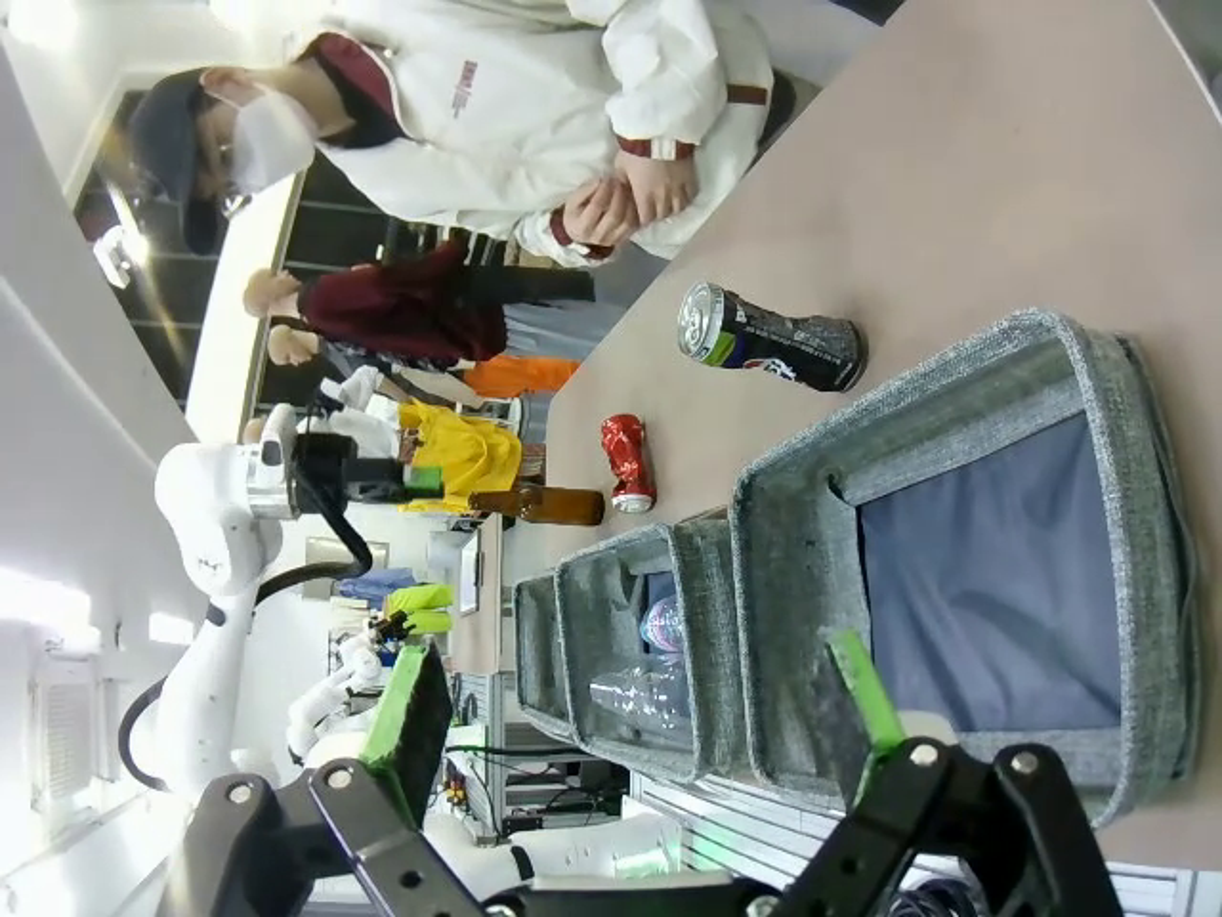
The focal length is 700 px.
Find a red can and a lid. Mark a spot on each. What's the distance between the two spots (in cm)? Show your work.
Red can: pixel (634, 495), depth ≈ 82.5 cm
Lid: pixel (701, 306), depth ≈ 46.3 cm
Gap across the image ≈ 14.4 cm
Depth gap = 82.5 − 46.3 = 36.2 cm
Total distance = √(gap across the image² + depth gap²) = √(14.4² + 36.2²) = 39.0 cm
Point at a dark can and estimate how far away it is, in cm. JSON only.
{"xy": [816, 352], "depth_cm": 47.1}
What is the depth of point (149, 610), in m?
3.33
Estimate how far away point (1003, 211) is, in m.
0.36
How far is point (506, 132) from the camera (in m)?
0.73
